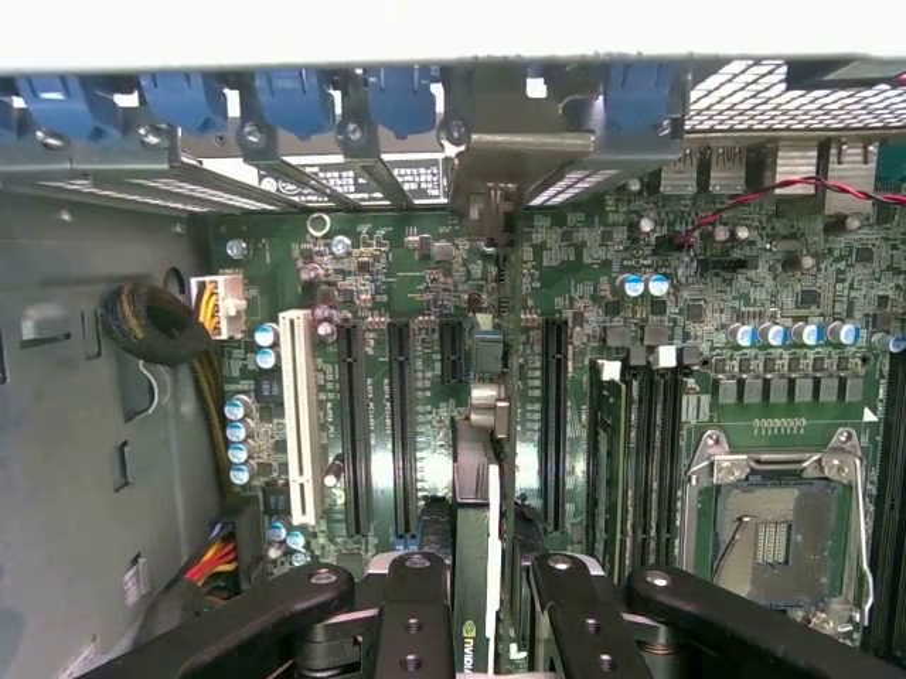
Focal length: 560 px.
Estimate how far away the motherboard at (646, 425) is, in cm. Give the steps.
Physical size ≈ 27.1 cm
Opposite edges: (230, 451), (886, 411)
Size in pixels = √((886 - 230)² + (451 - 411)²) = 657 px
Depth = focal length × physical size / size in pixels = 560 × 27.1 / 657 = 23.1 cm
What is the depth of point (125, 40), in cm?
6.8
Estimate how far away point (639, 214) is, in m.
0.219
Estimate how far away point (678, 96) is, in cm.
10.8
